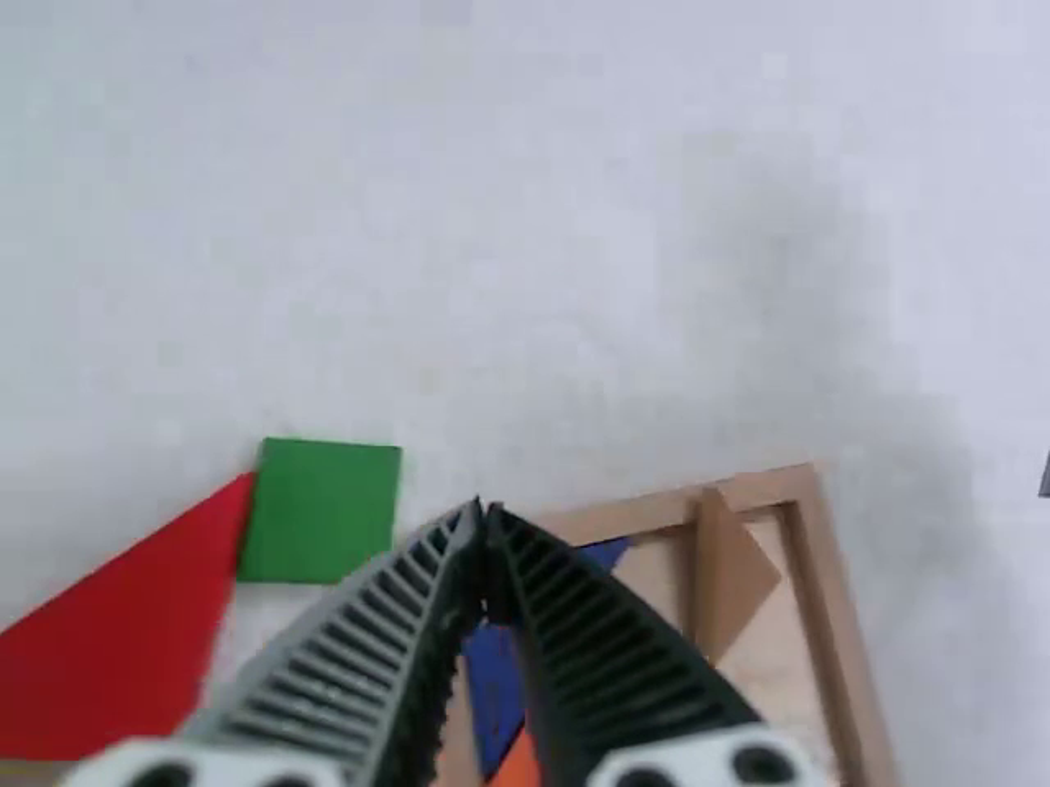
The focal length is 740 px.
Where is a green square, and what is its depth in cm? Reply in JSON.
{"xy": [315, 510], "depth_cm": 18.3}
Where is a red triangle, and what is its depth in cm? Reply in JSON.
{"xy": [115, 630], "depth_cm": 17.6}
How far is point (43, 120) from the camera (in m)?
0.214
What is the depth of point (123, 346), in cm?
19.8
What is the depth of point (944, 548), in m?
0.216
